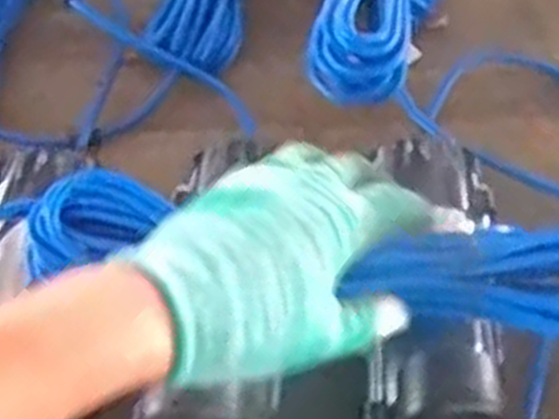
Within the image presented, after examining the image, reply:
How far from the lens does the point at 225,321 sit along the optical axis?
43.7 centimetres

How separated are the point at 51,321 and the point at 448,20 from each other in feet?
1.657

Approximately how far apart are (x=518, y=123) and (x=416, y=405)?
1.097ft

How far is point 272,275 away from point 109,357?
7.3 cm

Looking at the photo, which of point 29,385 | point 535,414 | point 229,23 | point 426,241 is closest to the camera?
point 29,385

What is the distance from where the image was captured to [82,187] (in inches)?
24.71

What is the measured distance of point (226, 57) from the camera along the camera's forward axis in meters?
0.818

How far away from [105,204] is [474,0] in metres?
0.376

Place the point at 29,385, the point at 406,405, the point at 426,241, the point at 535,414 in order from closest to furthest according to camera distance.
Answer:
the point at 29,385 → the point at 406,405 → the point at 426,241 → the point at 535,414

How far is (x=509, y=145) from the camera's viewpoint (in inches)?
31.07

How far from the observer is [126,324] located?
16.87 inches

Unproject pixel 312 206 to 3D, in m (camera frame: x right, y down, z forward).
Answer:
(0.015, -0.002, 0.462)

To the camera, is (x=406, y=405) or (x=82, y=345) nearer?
(x=82, y=345)

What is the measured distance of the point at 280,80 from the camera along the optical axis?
82.4cm

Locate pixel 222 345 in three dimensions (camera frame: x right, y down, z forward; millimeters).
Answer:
(-23, 56, 440)

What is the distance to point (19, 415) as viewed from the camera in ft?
1.378

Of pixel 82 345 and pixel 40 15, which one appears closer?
pixel 82 345

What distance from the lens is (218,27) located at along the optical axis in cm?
81.0

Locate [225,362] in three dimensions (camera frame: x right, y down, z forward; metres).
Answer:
(-0.022, 0.064, 0.444)

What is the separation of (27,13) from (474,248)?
469mm

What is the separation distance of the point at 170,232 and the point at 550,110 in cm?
41.0

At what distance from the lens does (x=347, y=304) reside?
1.568 feet
